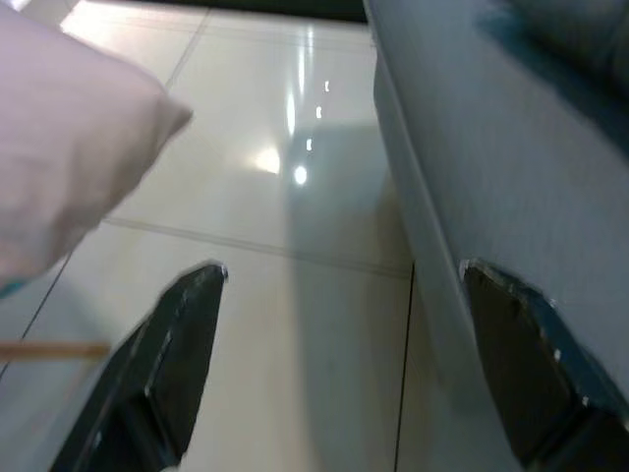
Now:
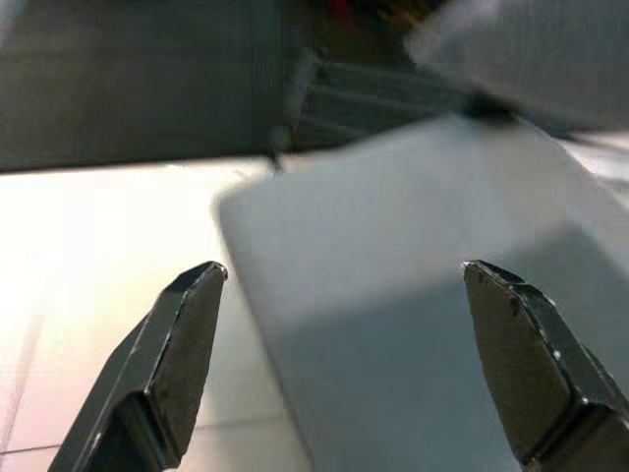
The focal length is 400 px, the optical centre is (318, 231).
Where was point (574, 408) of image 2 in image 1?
on the gripper
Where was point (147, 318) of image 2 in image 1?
on the gripper
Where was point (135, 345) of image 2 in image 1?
on the gripper
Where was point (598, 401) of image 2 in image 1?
on the gripper
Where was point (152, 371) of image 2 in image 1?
on the gripper
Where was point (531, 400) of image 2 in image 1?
on the gripper
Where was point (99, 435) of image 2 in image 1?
on the gripper
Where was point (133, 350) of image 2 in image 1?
on the gripper
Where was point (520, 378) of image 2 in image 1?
on the gripper
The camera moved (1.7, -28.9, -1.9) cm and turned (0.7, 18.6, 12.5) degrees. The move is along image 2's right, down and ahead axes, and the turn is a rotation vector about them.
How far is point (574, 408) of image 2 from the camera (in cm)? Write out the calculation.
Same point in image 1: it moves with the camera, so can't triangulate
Depth ≈ 6.8 cm
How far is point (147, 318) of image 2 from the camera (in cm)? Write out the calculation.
Same point in image 1: it moves with the camera, so can't triangulate
Depth ≈ 8.0 cm
